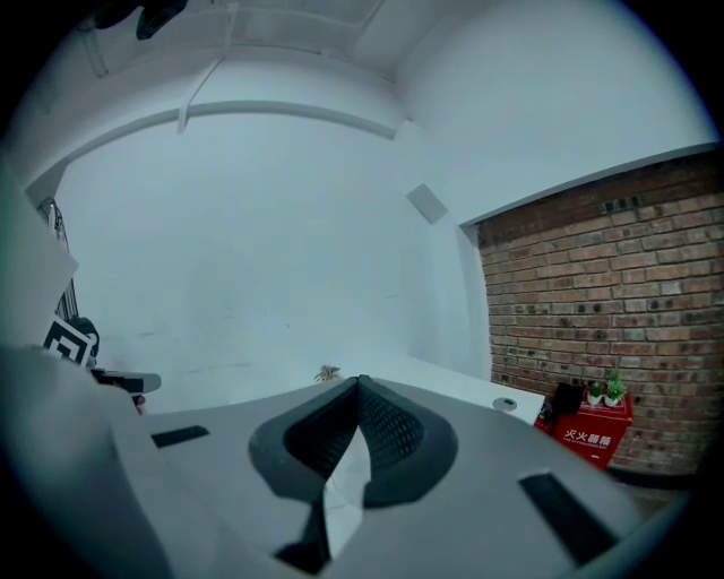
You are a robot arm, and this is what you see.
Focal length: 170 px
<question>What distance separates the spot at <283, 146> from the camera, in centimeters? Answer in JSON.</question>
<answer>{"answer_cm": 58.8}</answer>
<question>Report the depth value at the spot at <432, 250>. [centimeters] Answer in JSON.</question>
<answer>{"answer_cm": 89.7}</answer>
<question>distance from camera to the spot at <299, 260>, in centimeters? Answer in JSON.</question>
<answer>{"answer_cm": 60.5}</answer>
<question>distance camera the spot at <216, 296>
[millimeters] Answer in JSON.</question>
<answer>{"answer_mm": 472}</answer>
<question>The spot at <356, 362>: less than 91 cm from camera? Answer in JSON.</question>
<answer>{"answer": true}</answer>
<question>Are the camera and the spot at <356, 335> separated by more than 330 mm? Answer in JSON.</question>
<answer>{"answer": true}</answer>
